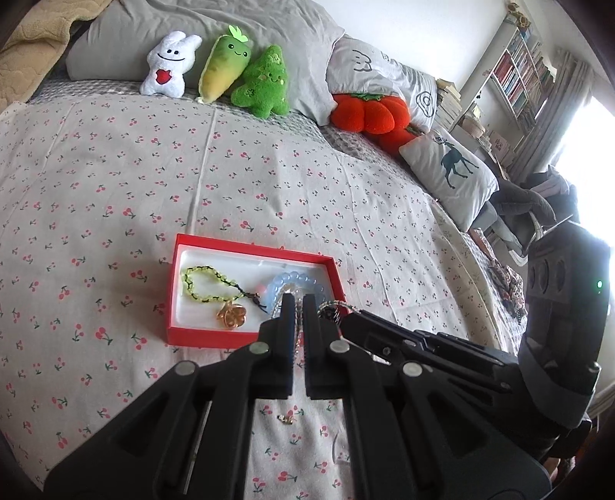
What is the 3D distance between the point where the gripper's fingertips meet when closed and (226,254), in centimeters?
12.6

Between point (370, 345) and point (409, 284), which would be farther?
point (409, 284)

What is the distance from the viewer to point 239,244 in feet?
0.755

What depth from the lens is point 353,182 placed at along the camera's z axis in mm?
507

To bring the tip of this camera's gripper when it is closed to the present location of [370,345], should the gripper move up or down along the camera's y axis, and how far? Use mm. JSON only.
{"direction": "down", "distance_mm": 27}

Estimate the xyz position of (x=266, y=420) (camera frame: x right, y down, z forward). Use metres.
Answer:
(-0.030, 0.170, 0.179)

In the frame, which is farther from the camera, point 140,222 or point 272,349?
point 140,222

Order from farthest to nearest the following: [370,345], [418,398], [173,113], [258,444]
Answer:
1. [173,113]
2. [258,444]
3. [370,345]
4. [418,398]

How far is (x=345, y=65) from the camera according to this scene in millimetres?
723

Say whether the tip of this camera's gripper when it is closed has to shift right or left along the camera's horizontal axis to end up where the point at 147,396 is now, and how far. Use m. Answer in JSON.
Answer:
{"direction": "left", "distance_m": 0.045}

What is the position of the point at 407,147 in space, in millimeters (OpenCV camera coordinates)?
(415, -357, 771)

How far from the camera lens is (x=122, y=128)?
0.275 metres

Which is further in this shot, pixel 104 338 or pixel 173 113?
pixel 173 113

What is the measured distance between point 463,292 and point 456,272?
59 mm

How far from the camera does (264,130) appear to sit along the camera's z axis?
435 mm

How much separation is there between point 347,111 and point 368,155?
0.201 metres

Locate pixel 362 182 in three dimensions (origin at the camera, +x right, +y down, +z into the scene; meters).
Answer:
(0.153, -0.141, 0.531)

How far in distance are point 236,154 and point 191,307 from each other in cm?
27.9

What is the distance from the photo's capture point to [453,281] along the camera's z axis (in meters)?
0.481

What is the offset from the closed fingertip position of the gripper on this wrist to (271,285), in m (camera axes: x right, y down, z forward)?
(-0.026, 0.009, 0.106)

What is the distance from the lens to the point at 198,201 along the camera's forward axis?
11.77 inches

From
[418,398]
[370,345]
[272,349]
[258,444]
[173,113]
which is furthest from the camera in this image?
[173,113]

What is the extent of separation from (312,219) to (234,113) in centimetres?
33.8

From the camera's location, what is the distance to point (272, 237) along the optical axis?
1.035 ft

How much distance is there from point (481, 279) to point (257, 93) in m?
0.731

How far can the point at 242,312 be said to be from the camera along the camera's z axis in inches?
7.80

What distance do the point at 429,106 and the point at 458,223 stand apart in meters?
0.665
